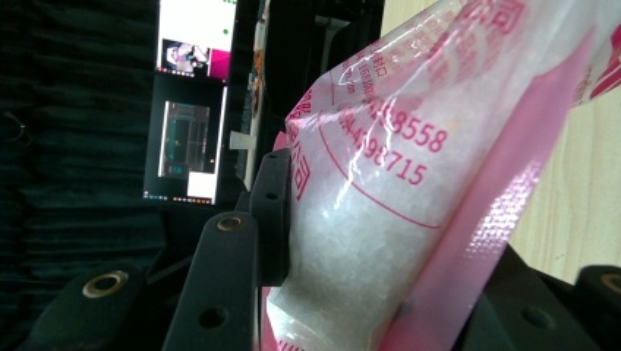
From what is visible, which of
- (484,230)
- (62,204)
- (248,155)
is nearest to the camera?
(484,230)

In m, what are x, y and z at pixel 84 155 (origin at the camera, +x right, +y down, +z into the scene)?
(-1.232, -0.106, 1.724)

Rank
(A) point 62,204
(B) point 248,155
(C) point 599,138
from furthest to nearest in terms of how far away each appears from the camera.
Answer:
(A) point 62,204
(B) point 248,155
(C) point 599,138

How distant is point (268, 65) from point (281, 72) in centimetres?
5.2

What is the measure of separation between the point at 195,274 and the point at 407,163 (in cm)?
4.6

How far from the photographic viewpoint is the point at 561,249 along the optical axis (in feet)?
0.708

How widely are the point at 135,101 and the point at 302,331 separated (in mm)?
1958

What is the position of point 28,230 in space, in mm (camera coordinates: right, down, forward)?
(-1525, 301, 1709)

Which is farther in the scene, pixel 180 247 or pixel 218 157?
pixel 180 247

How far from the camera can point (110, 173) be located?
69.22 inches

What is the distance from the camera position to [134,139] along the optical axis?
5.767 feet

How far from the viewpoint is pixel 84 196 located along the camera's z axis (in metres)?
1.746

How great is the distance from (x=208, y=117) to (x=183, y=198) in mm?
424

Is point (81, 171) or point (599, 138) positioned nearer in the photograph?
point (599, 138)

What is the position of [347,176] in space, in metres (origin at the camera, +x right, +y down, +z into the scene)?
(0.008, 0.000, 0.068)

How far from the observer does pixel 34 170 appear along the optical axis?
5.528 feet

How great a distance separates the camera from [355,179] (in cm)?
6.7

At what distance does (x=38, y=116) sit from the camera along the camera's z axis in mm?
1660

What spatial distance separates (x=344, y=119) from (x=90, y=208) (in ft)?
6.877

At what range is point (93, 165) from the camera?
1738 millimetres

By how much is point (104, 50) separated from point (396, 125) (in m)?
2.058

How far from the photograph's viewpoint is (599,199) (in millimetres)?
198

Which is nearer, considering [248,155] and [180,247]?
[248,155]
